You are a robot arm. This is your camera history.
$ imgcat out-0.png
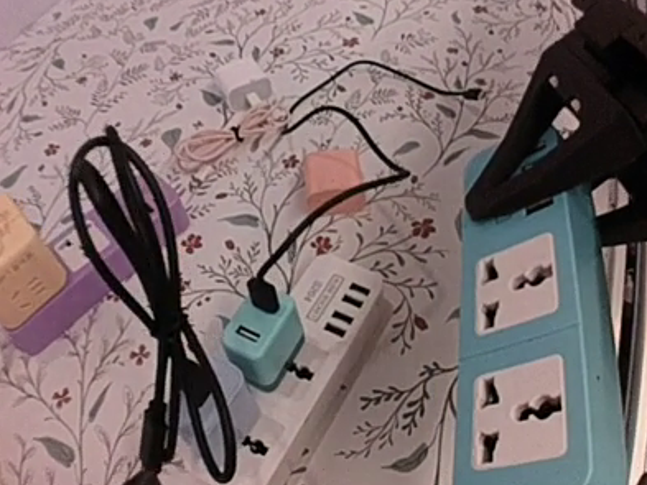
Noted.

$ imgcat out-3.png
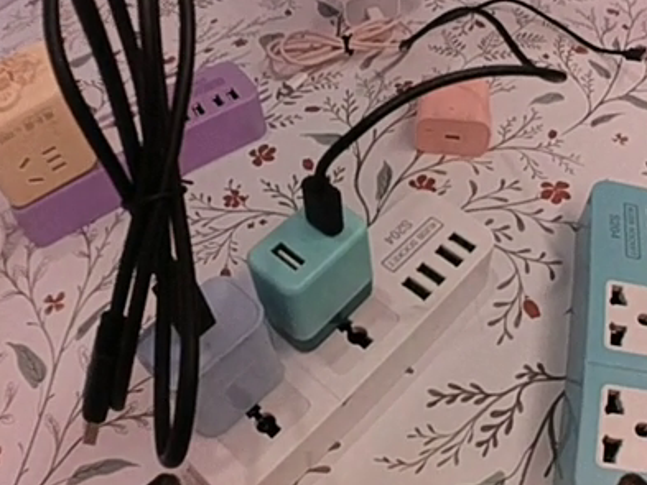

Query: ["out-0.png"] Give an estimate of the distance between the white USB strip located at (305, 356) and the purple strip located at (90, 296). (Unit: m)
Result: 0.168 meters
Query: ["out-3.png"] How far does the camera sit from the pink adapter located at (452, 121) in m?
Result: 0.292 meters
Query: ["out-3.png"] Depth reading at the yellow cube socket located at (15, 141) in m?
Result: 0.245 meters
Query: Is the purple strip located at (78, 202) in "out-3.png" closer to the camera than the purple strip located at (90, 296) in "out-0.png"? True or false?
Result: true
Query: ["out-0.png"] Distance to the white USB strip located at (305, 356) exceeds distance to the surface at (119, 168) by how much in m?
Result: 0.114 meters
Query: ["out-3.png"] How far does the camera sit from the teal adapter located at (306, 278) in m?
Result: 0.182 meters
